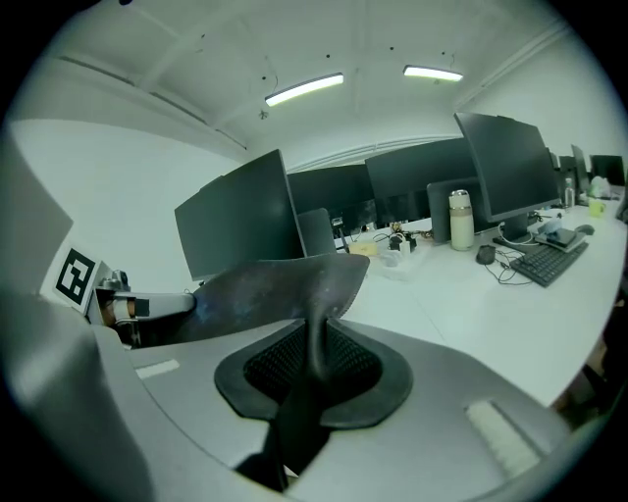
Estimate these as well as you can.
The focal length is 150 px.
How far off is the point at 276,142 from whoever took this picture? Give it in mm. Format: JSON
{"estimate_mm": 2978}

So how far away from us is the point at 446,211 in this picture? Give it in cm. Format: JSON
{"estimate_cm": 44.7}

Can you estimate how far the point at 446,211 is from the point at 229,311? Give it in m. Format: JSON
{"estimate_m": 0.699}

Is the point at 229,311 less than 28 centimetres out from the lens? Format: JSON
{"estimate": true}

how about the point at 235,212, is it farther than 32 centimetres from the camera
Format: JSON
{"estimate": true}

